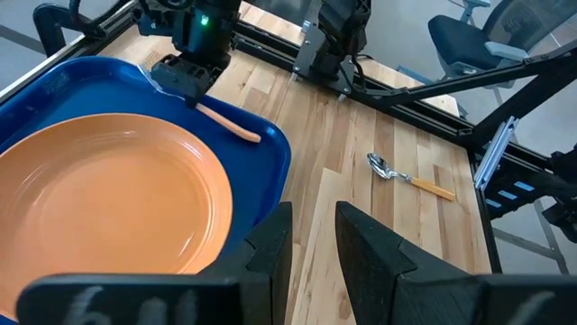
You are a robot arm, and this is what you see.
Query: Gripper needs to go left or right to reach the tan handle seen at (x=229, y=125)?
Result: left
Query: Along the direction of approach, how far does the tan handle seen at (x=229, y=125) lie ahead of the tips in inches? Round it. Just the number.
Result: 14
